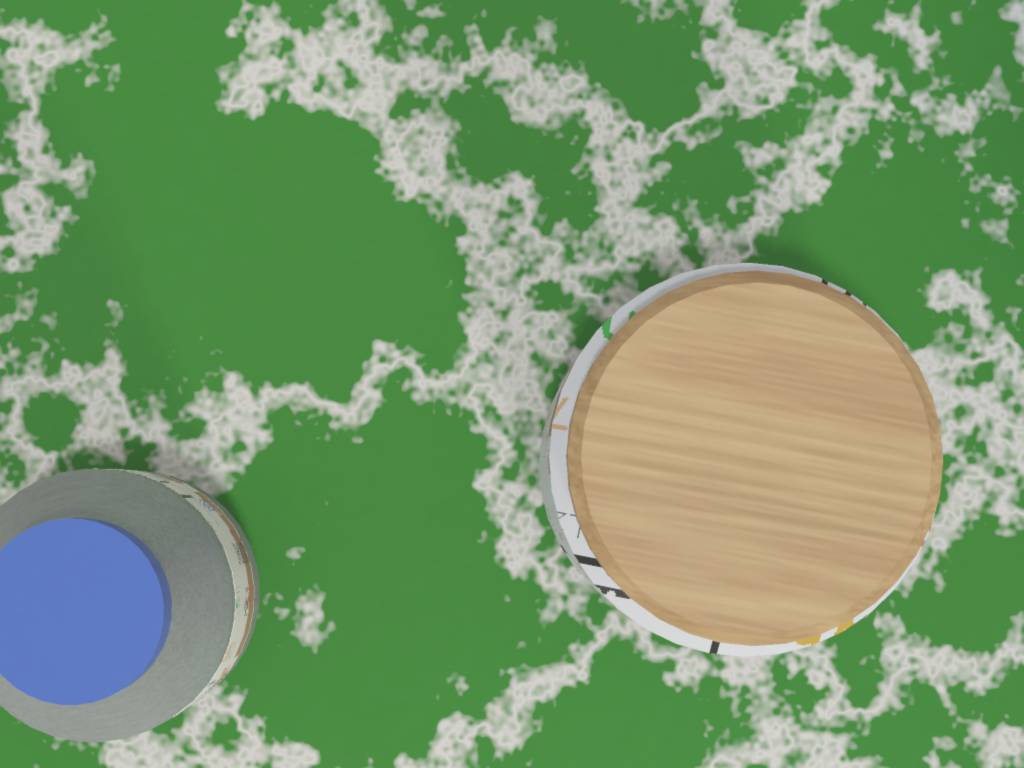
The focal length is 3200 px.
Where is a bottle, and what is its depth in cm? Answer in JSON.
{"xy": [118, 601], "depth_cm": 51.4}
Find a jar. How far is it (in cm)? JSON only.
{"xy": [743, 460], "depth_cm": 48.7}
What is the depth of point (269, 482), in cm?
61.5
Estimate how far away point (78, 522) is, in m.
0.515
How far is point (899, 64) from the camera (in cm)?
61.9
